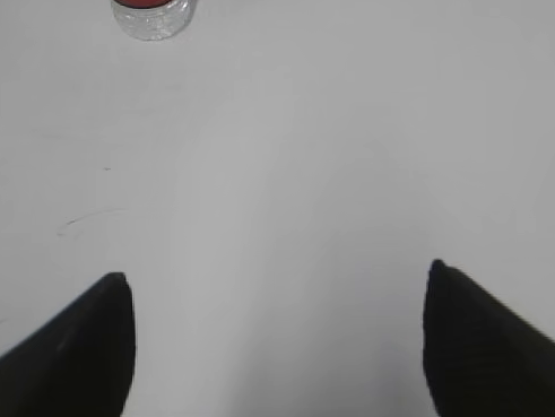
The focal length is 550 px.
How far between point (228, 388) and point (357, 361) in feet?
0.25

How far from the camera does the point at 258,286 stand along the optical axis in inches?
13.85

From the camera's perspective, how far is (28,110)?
0.43 meters

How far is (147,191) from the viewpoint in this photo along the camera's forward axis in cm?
38.8

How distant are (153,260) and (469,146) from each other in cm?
24.1

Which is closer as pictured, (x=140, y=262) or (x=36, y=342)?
(x=36, y=342)

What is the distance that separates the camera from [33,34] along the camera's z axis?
468 millimetres

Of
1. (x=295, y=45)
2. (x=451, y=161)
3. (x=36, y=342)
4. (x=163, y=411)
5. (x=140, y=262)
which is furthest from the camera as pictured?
(x=295, y=45)

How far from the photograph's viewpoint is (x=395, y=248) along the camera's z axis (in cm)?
36.5

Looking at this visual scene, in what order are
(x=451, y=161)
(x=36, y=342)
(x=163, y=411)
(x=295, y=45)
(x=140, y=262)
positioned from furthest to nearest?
(x=295, y=45) > (x=451, y=161) > (x=140, y=262) > (x=163, y=411) > (x=36, y=342)

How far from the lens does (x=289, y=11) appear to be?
485 mm

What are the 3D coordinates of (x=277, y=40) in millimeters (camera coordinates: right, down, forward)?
(0, -143, 466)

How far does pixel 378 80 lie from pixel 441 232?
0.462 feet

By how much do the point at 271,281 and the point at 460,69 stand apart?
24.1 centimetres

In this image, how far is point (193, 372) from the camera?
0.33m

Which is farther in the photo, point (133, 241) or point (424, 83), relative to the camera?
point (424, 83)

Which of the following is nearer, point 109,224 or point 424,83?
point 109,224

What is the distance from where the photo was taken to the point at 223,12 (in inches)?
19.06

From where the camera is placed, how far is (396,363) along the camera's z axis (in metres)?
0.33

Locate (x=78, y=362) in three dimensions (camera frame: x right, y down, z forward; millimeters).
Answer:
(-31, 24, 88)

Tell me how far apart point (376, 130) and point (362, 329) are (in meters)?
0.15

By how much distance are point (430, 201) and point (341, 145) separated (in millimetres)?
76

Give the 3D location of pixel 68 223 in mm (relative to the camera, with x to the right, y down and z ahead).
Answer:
(-140, 10, 376)
